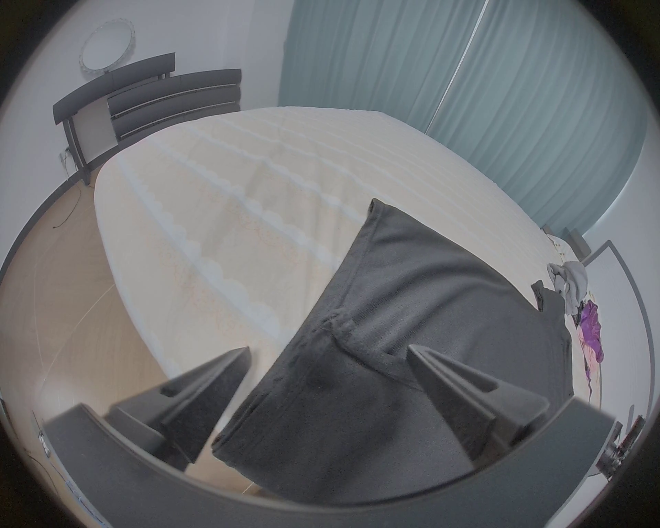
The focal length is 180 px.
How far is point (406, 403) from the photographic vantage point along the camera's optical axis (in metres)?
0.099

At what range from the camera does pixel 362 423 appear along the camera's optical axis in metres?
0.087

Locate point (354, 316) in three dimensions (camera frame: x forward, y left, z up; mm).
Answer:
(128, -19, -39)

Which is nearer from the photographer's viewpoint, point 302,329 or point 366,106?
point 302,329

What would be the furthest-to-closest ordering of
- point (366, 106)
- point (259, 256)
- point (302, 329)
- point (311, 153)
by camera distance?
point (366, 106) > point (311, 153) > point (259, 256) > point (302, 329)

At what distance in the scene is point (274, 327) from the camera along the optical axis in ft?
0.387

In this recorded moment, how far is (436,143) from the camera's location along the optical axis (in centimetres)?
79.0

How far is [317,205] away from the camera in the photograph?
197mm

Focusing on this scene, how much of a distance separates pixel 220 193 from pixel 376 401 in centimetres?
23.9

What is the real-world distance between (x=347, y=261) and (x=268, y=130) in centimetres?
33.8

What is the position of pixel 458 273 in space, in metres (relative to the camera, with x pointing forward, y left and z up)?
(0.182, -0.152, -0.010)

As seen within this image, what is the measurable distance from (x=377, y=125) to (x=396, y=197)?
553mm

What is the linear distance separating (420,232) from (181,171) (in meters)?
0.321

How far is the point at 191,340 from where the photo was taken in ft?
0.324

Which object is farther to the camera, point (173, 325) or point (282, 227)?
point (282, 227)

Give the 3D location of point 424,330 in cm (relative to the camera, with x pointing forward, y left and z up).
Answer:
(13.3, -7.9, -5.5)

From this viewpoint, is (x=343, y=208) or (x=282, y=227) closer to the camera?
(x=282, y=227)

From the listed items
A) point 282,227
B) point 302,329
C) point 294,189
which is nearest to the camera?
point 302,329

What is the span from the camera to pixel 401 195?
0.865ft

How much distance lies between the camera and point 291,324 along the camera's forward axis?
0.122 m

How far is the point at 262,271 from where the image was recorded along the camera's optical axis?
0.138 meters

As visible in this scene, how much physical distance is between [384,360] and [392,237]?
0.399 ft

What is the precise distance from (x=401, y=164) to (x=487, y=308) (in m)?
0.335
